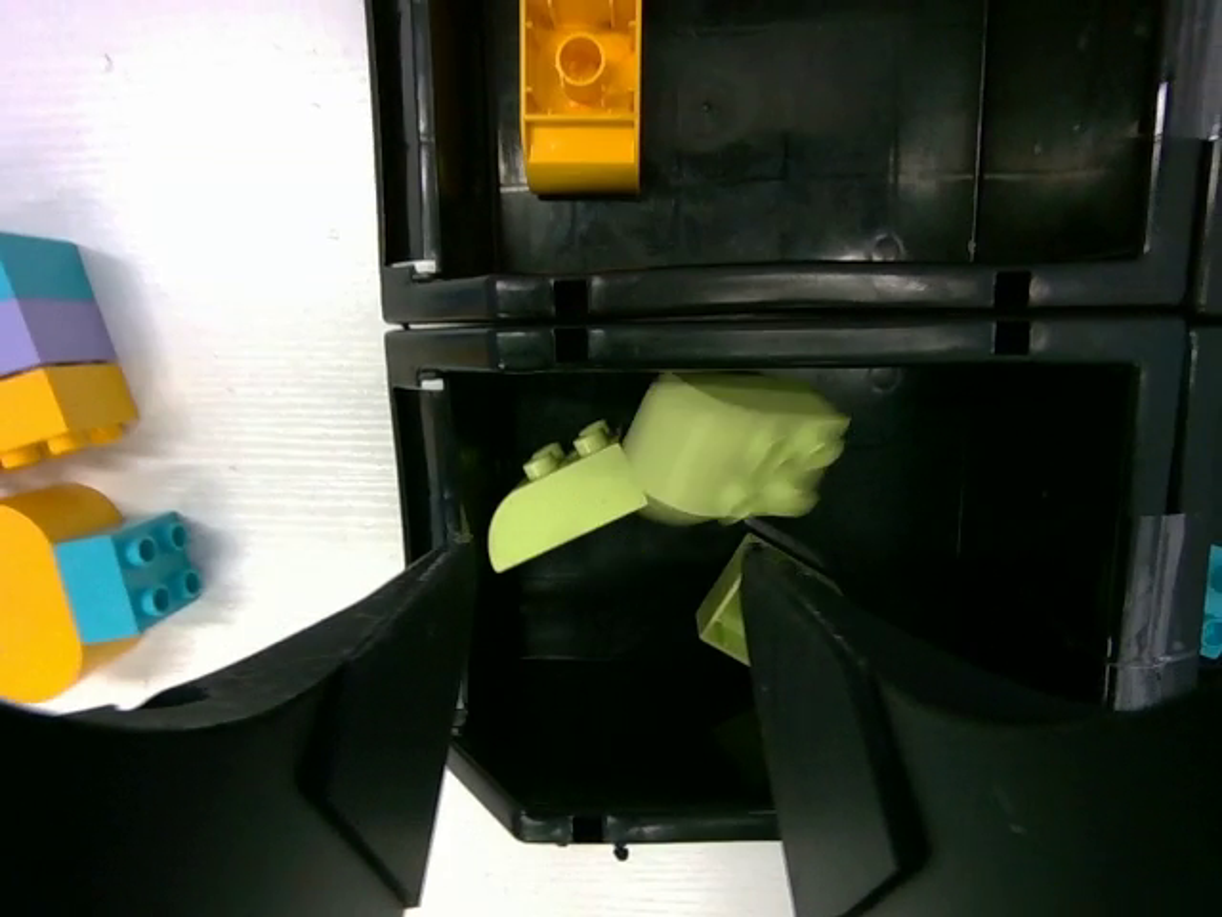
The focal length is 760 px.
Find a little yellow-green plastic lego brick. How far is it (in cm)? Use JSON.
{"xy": [569, 495], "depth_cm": 20.4}
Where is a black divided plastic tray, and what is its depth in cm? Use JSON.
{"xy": [881, 151], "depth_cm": 21.6}
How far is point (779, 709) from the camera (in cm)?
11.7
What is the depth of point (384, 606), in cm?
10.8
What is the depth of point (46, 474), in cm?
24.6
